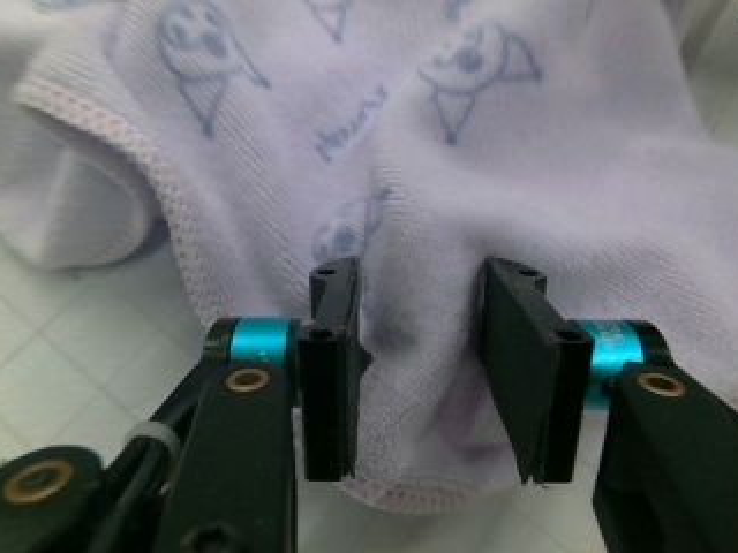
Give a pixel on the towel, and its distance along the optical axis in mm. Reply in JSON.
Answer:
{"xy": [439, 173], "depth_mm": 116}

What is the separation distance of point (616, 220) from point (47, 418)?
5.71 inches

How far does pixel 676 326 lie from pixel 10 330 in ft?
0.528

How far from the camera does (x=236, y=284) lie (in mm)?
106

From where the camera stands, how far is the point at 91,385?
0.124m

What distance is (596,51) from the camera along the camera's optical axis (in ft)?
0.452

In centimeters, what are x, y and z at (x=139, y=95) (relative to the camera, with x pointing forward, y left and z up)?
(9.7, 4.5, 3.5)

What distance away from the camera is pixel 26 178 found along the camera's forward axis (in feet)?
0.433

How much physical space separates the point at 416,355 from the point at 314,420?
0.028m

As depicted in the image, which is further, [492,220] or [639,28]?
[639,28]

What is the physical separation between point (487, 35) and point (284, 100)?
0.053 m

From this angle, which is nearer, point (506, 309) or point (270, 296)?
point (506, 309)

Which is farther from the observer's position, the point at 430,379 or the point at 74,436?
the point at 74,436

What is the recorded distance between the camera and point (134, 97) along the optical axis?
0.097 metres

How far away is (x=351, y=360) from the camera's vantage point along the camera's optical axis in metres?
0.079

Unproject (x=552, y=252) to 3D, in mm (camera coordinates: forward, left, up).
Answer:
(108, -40, 5)

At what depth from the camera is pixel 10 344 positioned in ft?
0.416

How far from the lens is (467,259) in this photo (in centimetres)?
10.5
